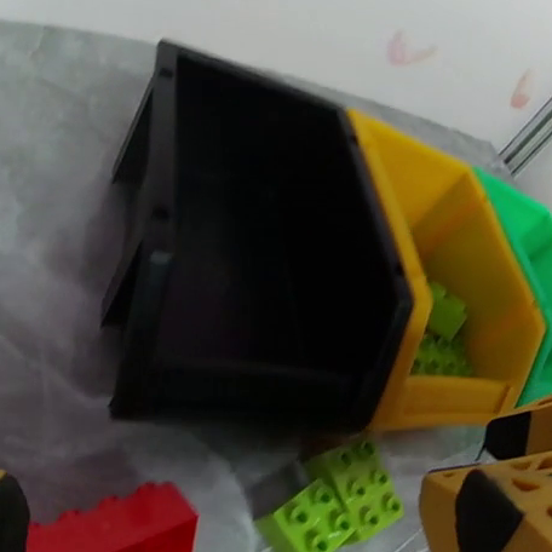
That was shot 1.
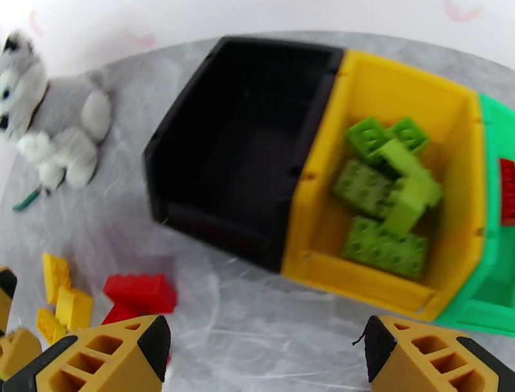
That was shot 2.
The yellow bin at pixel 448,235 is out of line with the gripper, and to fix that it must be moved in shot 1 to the left.
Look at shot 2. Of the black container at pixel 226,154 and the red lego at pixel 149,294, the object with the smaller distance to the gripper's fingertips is the red lego.
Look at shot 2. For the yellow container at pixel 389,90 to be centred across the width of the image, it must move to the left.
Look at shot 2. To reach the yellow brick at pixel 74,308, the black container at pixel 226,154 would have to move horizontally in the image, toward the left.
